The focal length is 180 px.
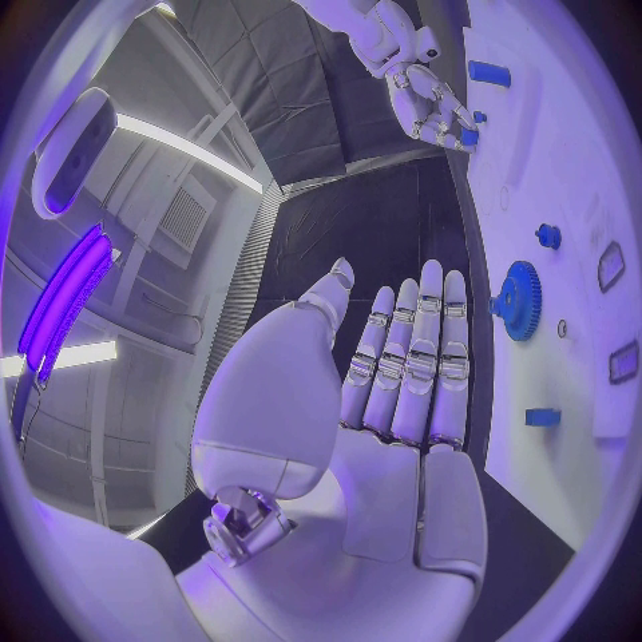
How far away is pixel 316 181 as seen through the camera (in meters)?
1.208

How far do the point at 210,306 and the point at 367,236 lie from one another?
1.535 meters

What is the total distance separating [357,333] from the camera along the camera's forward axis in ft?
2.502

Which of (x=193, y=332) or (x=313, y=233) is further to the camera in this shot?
(x=193, y=332)

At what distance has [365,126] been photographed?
2.927ft

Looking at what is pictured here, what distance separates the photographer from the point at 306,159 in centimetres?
109.9

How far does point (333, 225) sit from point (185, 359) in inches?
68.20

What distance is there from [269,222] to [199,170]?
107.8 centimetres

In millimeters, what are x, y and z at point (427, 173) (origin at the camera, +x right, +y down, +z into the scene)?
(581, -674, 770)

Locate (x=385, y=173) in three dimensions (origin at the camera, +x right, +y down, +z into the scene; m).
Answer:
(0.384, -0.738, 0.915)

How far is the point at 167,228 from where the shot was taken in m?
1.242

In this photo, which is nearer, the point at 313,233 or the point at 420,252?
the point at 420,252

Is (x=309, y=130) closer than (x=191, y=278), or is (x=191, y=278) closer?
(x=309, y=130)

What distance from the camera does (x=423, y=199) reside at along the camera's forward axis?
0.752m

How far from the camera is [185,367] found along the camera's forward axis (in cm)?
152.4

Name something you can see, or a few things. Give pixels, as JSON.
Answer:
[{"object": "blue gear", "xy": [519, 296]}]

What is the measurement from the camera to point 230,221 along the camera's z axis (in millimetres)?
1730

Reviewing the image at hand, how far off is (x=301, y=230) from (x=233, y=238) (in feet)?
3.204
